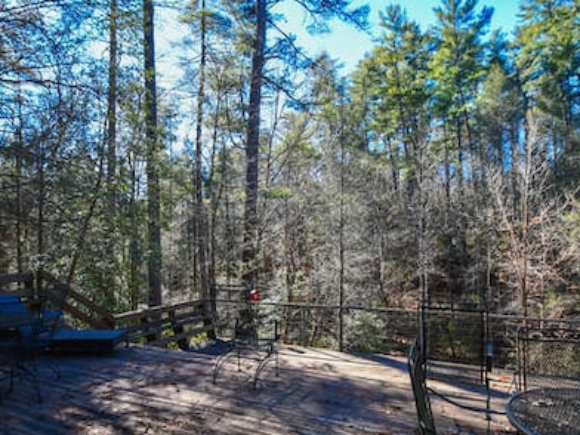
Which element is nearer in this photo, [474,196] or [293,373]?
[293,373]

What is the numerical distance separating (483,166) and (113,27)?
621 inches

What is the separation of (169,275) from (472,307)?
12.0 meters

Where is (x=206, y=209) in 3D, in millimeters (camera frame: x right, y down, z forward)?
(-2459, -224, 12147)

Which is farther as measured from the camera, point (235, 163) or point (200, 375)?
point (235, 163)

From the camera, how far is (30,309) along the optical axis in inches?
224

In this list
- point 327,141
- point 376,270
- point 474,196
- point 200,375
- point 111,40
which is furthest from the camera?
point 474,196

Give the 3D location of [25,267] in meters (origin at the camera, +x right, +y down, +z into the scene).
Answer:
(-6.68, 1.27, 10.43)

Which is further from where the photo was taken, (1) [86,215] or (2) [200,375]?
(1) [86,215]

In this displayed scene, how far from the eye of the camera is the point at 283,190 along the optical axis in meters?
10.9

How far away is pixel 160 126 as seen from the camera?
978cm

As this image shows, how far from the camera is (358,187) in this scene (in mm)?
13077

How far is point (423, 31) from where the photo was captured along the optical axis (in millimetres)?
16610

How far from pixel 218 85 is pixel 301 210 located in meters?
4.69

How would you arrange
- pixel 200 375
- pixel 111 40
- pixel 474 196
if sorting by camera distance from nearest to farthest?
1. pixel 200 375
2. pixel 111 40
3. pixel 474 196

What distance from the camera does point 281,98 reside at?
408 inches

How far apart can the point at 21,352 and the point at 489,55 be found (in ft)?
64.3

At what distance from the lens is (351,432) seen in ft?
10.8

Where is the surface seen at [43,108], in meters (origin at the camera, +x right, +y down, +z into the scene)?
(-4.66, -2.05, 7.92)

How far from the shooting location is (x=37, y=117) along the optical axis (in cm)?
814

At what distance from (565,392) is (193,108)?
1085 cm

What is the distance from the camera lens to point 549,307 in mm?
12102

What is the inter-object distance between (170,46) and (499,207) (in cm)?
1049
